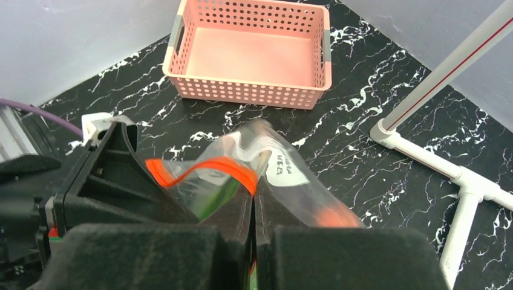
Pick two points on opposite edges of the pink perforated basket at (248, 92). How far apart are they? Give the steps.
True span ≈ 29.8 cm
Edges: (168, 43), (331, 59)
Apparent span = √((331 − 168)² + (59 − 43)²) = 164 px
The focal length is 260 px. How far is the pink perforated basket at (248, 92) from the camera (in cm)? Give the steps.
Distance = focal length × true span / apparent span = 260 × 29.8 / 164 = 47.2 cm
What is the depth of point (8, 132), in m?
0.49
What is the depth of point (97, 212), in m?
0.15
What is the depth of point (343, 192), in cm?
46.9
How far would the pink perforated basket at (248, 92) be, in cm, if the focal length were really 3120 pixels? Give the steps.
Distance = focal length × true span / apparent span = 3120 × 29.8 / 164 = 566.9 cm
